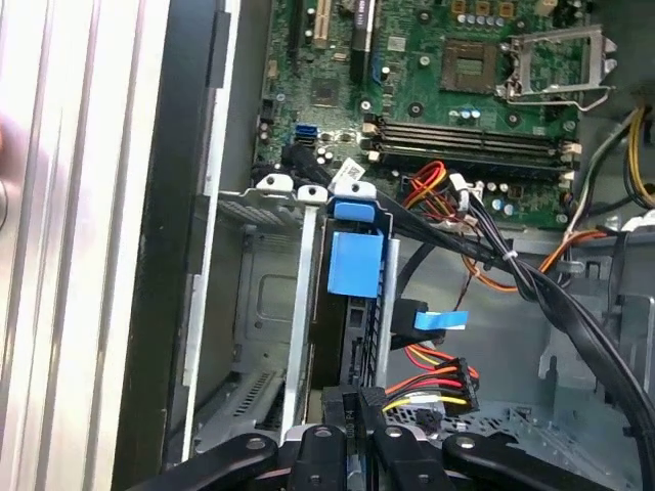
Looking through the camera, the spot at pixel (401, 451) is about 4.0 in away.
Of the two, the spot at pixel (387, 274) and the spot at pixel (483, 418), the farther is the spot at pixel (483, 418).
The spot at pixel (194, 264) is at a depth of 6.4 in.
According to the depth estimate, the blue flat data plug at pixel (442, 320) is 6.1 in from the camera.
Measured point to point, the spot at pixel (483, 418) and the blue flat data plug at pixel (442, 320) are 7.8 in apart.
